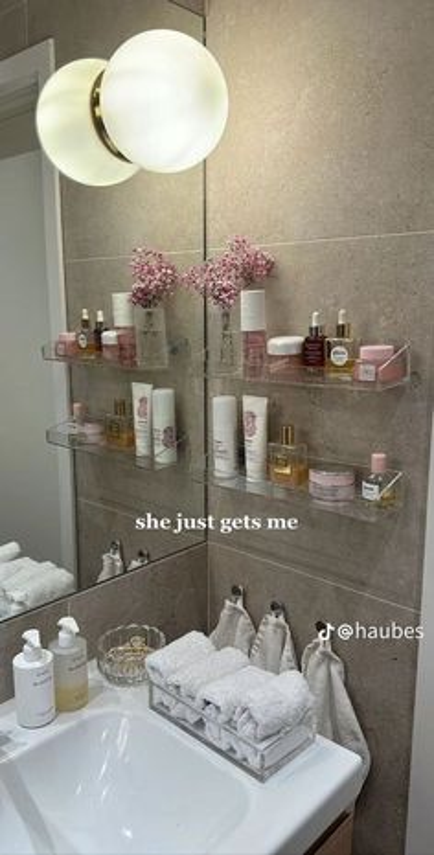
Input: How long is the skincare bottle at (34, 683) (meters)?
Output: 0.170 m, roughly.
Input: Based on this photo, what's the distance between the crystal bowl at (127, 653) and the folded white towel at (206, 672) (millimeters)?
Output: 242 mm
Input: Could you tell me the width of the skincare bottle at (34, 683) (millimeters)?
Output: Just about 68 mm.
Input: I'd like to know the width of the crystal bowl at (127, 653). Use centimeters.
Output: My estimate is 13.6 cm.
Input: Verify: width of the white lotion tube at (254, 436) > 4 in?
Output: no
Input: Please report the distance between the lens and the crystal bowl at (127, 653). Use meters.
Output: I'd estimate 1.796 m.
